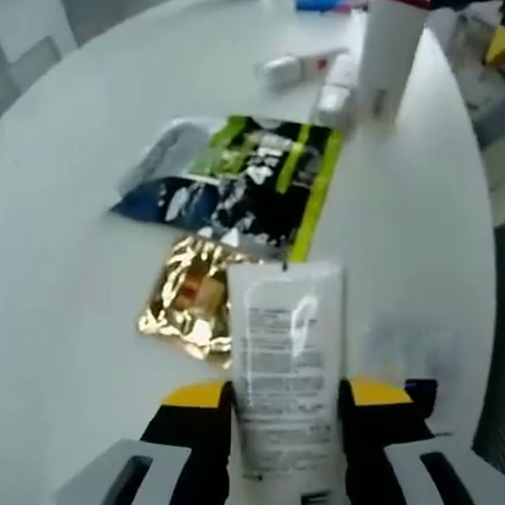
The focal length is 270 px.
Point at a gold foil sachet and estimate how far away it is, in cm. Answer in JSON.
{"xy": [184, 312], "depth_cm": 14.1}
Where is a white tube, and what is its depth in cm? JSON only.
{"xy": [286, 312], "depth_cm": 12.6}
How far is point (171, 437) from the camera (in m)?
0.066
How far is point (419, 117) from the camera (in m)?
0.213
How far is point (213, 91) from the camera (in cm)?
23.3
